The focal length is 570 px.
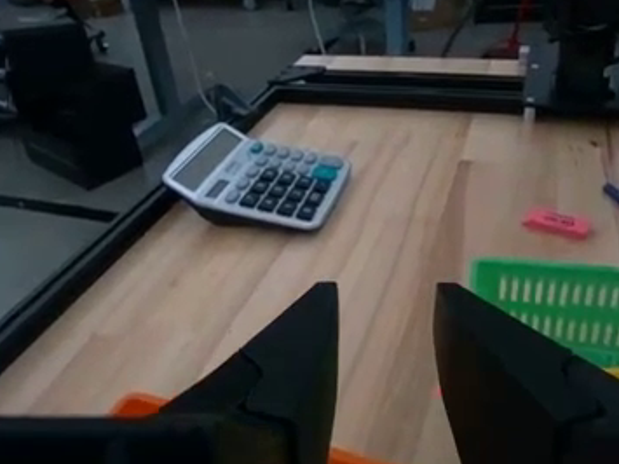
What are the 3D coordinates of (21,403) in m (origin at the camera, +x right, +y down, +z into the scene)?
(-0.173, 0.103, 0.353)

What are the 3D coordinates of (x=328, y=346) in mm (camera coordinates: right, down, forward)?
(3, 16, 82)

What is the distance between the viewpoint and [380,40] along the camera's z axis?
10.622 ft

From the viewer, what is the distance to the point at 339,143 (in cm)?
60.2

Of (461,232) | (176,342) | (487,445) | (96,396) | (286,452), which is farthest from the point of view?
(461,232)

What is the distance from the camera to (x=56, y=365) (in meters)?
0.378

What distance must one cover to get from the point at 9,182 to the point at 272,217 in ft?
7.937

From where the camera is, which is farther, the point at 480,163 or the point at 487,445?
the point at 480,163

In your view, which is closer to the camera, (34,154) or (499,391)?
(499,391)

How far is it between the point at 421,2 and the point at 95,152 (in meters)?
2.150

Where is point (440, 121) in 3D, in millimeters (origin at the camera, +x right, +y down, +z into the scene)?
(147, -124, 619)

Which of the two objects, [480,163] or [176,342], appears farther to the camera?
[480,163]

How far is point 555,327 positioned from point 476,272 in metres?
0.059

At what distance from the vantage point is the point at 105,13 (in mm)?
4173

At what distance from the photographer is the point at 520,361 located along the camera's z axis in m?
0.071

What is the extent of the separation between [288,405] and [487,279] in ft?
0.938

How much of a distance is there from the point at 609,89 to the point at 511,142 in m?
0.126

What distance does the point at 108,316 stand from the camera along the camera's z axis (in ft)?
1.357

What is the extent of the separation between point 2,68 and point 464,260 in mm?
2863

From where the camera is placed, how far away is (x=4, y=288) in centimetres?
188.3

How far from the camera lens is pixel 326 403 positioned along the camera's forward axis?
0.278ft

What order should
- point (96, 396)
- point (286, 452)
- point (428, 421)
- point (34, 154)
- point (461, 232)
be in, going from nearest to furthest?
point (286, 452) → point (428, 421) → point (96, 396) → point (461, 232) → point (34, 154)

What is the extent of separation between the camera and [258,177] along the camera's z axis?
515 mm
